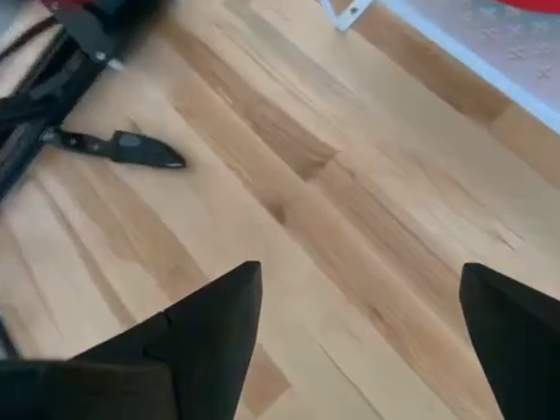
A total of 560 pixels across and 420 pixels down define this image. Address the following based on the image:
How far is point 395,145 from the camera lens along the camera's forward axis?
0.341 metres

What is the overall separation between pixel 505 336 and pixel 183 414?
0.208 ft

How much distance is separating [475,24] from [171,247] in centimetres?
33.5

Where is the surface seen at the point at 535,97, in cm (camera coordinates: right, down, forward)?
(11.8, -5.2, 17.7)

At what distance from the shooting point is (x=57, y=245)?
49.4cm

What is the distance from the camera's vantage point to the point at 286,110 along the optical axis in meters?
0.391

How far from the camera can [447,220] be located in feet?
1.032

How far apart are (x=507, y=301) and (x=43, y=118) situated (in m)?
0.538

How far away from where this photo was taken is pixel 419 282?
31.7 centimetres

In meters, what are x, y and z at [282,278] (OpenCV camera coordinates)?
(0.003, 0.061, 0.369)

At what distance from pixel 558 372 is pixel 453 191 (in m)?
0.271

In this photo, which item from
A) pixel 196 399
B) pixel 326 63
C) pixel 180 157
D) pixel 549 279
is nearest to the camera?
pixel 196 399

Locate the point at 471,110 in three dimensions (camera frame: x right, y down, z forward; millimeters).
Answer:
(156, -82, 318)

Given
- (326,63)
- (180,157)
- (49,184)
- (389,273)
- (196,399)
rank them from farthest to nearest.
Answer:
1. (49,184)
2. (180,157)
3. (326,63)
4. (389,273)
5. (196,399)

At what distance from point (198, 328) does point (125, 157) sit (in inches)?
16.35

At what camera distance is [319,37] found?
0.387 meters

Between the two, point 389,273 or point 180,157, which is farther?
point 180,157

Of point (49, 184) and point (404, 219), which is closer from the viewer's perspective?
point (404, 219)

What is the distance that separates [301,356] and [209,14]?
36.1cm

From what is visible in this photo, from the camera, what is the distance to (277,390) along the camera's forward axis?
35.6cm

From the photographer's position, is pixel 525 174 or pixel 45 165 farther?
pixel 45 165

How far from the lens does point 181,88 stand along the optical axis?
0.449m

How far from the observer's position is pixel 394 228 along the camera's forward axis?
1.089 ft
